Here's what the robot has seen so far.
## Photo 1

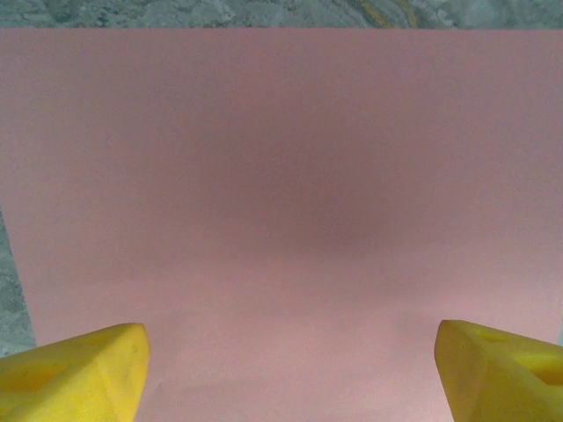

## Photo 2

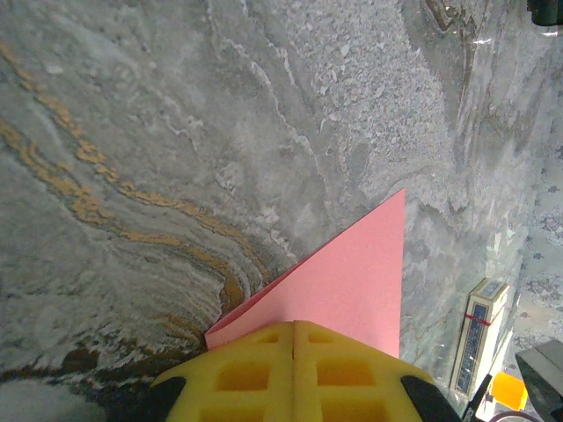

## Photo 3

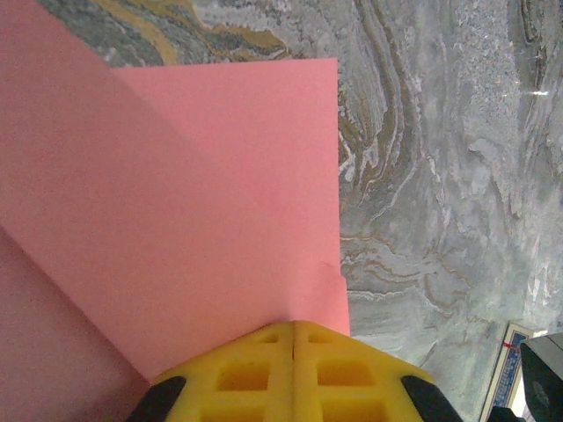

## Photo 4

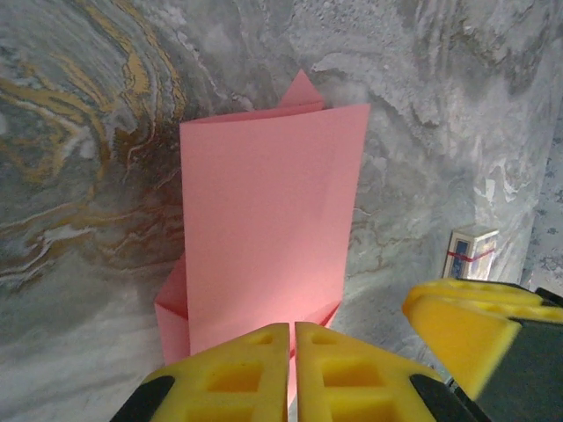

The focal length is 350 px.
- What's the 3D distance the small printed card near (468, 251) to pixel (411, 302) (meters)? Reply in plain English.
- Best guess: 0.134 meters.
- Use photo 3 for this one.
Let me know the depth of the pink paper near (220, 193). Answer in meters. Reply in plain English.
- The depth is 0.069 meters.
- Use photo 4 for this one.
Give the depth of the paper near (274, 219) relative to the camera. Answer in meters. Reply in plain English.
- About 0.121 meters.
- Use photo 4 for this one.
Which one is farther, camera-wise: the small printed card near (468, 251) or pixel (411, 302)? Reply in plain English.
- The small printed card near (468, 251) is the more distant one.
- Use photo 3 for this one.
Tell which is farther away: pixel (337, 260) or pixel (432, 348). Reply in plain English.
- Pixel (432, 348) is more distant.
